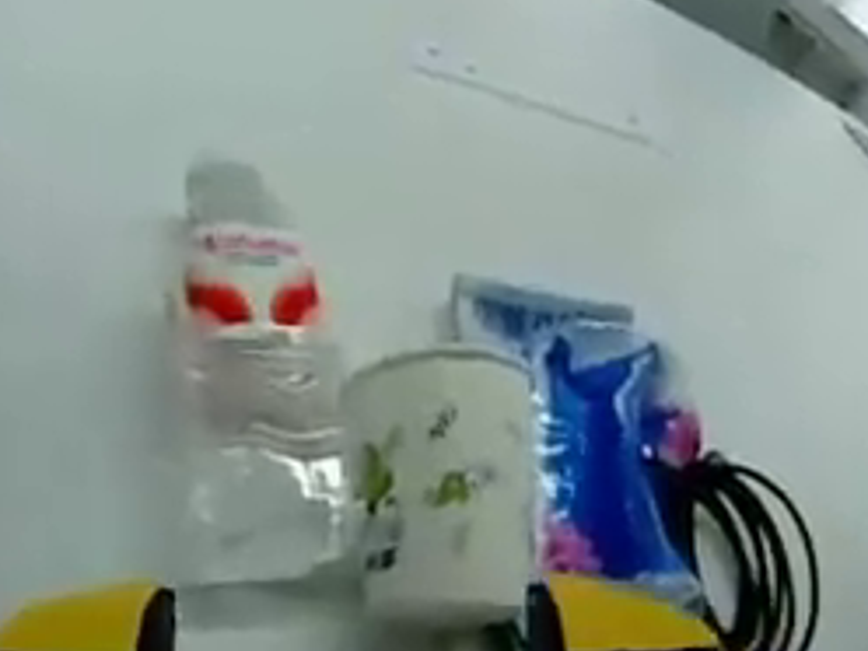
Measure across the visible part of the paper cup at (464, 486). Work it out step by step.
Real size ≈ 5.9 cm
Opposite edges: (351, 486), (537, 486)
Size in the image = 537 − 351 = 186 px
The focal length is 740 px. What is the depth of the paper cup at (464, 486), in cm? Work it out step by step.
Depth = focal length × real size ÷ size in the image = 740 × 5.9 ÷ 186 = 23.5 cm
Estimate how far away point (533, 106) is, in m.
0.60
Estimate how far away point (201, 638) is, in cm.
20.5
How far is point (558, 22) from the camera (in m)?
0.83
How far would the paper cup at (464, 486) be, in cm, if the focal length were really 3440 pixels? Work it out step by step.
Depth = focal length × real size ÷ size in the image = 3440 × 5.9 ÷ 186 = 109.1 cm
